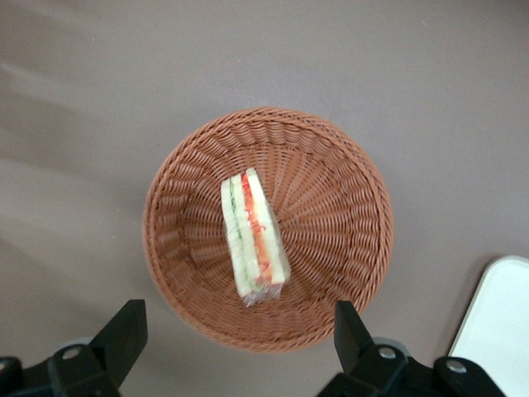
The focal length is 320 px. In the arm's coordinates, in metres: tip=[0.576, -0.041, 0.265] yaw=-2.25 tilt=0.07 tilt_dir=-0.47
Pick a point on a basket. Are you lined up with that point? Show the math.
Basket: pixel (324, 188)
Where the gripper would land: (256, 239)
Gap right in the picture: about 0.083 m
Gap up in the picture: about 0.045 m
Picture right, in the arm's axes = (cos(yaw), sin(yaw)) = (cos(-2.25), sin(-2.25)) = (-0.628, -0.778)
Picture up, in the arm's axes = (-sin(yaw), cos(yaw)) = (0.778, -0.628)
Move = gap right * picture right + gap up * picture up = 0.083 * (-0.628, -0.778) + 0.045 * (0.778, -0.628) = (-0.017, -0.093) m
New position = tip + move = (0.576, -0.041) + (-0.017, -0.093) = (0.559, -0.134) m
Length of the move = sqrt((-0.017)^2 + (-0.093)^2) = 0.095 m
Lined up (within 0.02 m)? 0.095 >= 0.02, so no
